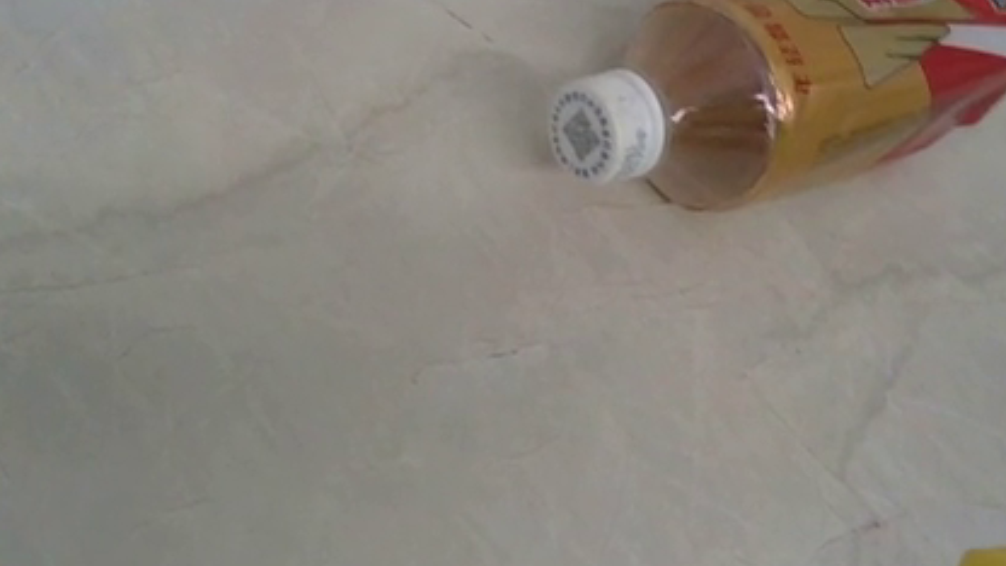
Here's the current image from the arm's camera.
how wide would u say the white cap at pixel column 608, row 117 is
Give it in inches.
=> 1.3 inches
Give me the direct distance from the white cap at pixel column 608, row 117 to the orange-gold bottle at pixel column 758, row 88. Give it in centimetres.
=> 4.4 centimetres
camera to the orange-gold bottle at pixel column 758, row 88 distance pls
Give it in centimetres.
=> 25.8 centimetres
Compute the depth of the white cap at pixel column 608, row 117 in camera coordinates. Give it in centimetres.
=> 24.9 centimetres
